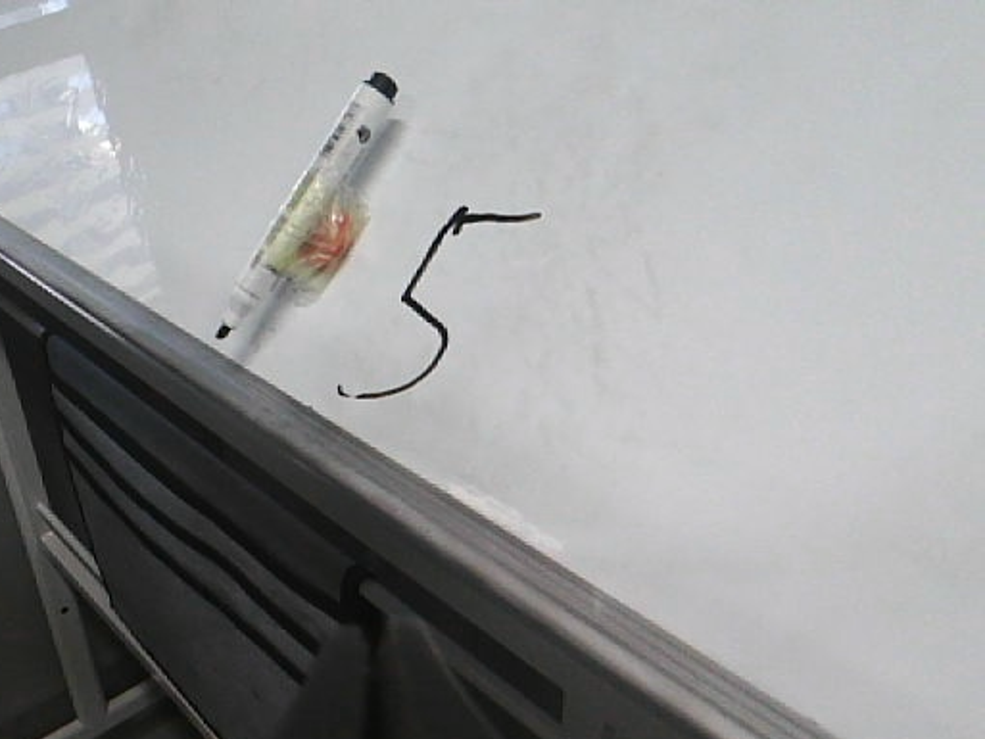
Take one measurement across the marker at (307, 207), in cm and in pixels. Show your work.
Actual size ≈ 12.8 cm
Opposite edges: (227, 334), (389, 78)
Apparent size = √((389 - 227)² + (334 - 78)²) = 303 px
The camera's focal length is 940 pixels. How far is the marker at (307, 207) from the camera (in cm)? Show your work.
Distance from the camera = focal length · actual size / apparent size = 940 · 12.8 / 303 = 39.7 cm
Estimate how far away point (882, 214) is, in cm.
27.2
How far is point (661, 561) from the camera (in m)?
0.285
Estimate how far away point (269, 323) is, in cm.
42.9
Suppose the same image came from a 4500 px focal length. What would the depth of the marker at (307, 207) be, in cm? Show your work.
Distance from the camera = focal length · actual size / apparent size = 4500 · 12.8 / 303 = 190.1 cm
